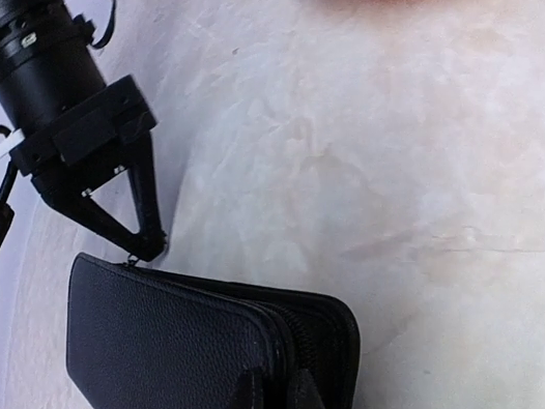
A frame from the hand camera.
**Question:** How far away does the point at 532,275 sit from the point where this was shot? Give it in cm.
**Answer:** About 10.1 centimetres from the camera.

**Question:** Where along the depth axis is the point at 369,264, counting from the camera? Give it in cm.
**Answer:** The camera is 14.2 centimetres from the point at 369,264.

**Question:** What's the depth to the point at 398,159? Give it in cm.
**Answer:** Somewhere near 14.7 centimetres.

